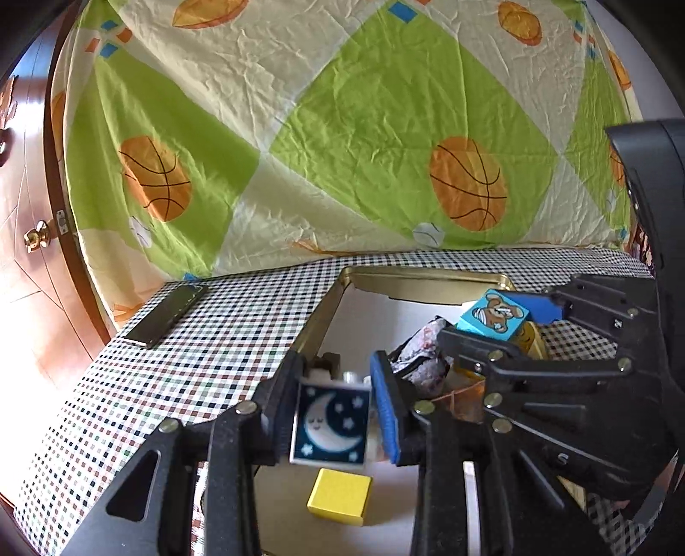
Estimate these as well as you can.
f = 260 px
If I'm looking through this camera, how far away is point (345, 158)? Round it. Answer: about 0.34m
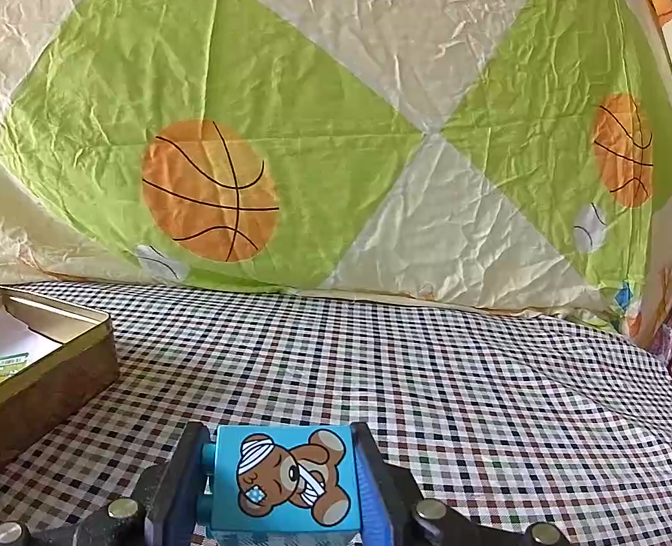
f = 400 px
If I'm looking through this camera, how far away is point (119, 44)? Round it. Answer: about 0.34m
